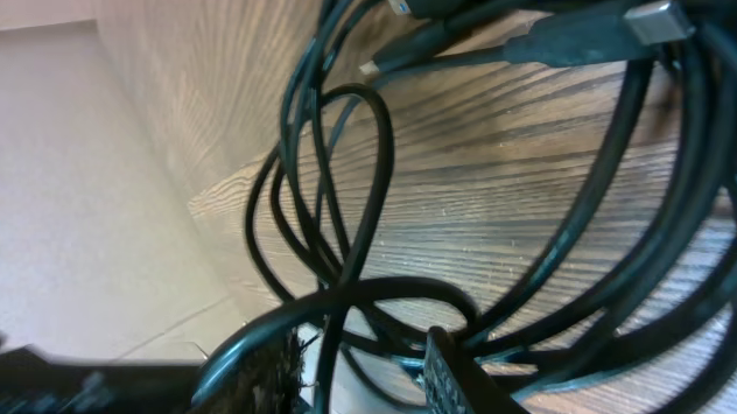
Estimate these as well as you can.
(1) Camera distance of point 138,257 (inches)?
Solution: 29.9 inches
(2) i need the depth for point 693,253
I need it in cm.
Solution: 10.4 centimeters
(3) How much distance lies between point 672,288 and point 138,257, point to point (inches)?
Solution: 33.7 inches
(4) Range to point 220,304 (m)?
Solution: 0.852 meters
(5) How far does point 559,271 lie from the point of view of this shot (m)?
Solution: 0.140 meters
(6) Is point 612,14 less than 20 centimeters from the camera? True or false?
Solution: true
